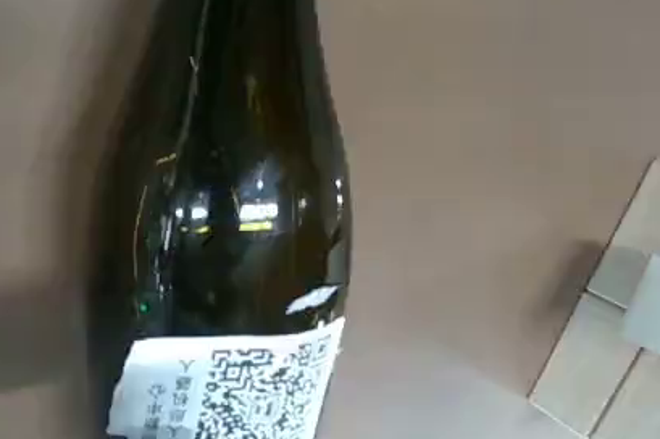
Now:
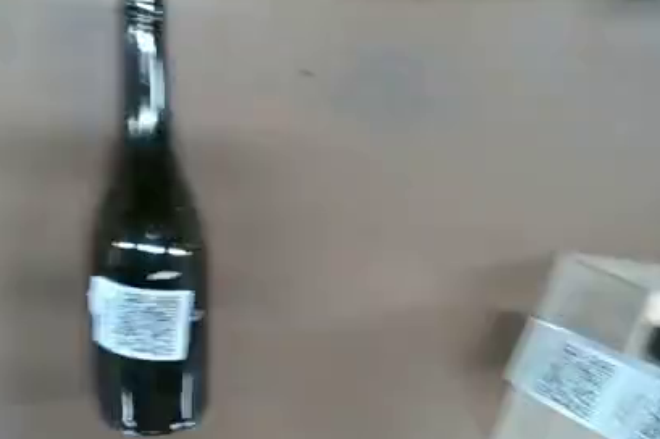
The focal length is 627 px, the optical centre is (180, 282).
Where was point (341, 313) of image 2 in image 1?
[426, 276]
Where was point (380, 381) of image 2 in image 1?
[447, 356]
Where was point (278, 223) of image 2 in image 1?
[376, 146]
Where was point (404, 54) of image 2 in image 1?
out of view
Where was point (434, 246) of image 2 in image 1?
[546, 163]
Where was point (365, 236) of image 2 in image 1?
[477, 157]
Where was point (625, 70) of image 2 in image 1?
out of view
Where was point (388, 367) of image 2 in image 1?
[459, 336]
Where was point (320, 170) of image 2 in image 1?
[448, 48]
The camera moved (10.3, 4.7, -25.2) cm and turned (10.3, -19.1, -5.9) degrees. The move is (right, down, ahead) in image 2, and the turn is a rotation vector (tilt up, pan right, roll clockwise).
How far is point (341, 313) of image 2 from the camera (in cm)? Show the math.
Match in image 1: (426, 276)
Lens distortion: small
With the camera's turn undone = (426, 276) rotated by (-10.3, 19.1, 5.9) degrees = (718, 447)
Shift in x = 718 − 341 = 377 px
Pixels from centre = 718 − 180 = 538 px
Depth = (focal length × move right − pixels from centre × move ahead) ÷ shift = (627 × 10.3 − 538 × (-25.2)) ÷ 377 = (6458.1 − (-13557.6)) ÷ 377 = 20015.7 ÷ 377 = 53.1 cm
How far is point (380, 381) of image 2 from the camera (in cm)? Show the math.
Match in image 1: (447, 356)
Lens distortion: small
With the camera's turn undone = (447, 356) rotated by (-10.3, 19.1, 5.9) degrees = (752, 558)
Shift in x = 752 − 380 = 372 px
Pixels from centre = 752 − 180 = 572 px
Depth = (focal length × move right − pixels from centre × move ahead) ÷ shift = (627 × 10.3 − 572 × (-25.2)) ÷ 372 = (6458.1 − (-14414.4)) ÷ 372 = 20872.5 ÷ 372 = 56.1 cm
